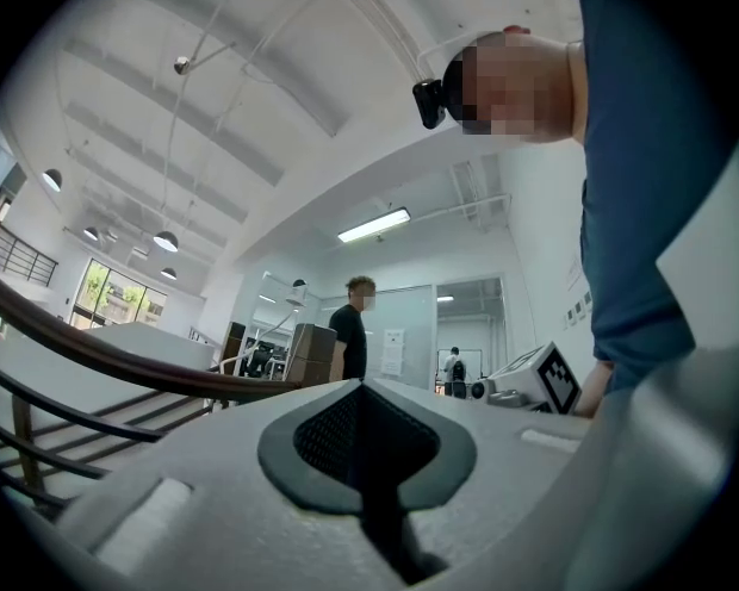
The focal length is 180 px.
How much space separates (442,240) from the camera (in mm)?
2727

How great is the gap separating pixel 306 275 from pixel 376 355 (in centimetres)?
225.2

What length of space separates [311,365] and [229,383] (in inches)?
12.61

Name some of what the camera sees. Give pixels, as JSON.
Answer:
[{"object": "handrail", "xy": [106, 360]}]

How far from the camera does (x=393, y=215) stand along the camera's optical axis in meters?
2.19

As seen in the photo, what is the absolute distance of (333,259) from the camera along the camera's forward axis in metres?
4.16

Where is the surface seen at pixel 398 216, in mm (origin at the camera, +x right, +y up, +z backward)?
(376, 1018, -2182)

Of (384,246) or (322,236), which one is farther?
(322,236)

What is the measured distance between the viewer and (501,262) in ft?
6.87

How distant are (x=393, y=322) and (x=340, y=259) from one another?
6.760ft

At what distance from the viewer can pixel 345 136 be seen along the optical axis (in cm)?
152.1

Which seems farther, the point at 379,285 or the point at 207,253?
the point at 207,253

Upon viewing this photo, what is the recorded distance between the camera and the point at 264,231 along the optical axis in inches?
66.28

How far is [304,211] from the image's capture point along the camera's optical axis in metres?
1.29

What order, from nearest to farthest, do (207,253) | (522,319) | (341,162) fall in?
1. (341,162)
2. (522,319)
3. (207,253)

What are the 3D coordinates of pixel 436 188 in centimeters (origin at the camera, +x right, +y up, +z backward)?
(96.7, 152.7, -227.1)

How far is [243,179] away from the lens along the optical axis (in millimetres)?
2450

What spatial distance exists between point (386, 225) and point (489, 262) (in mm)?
1508
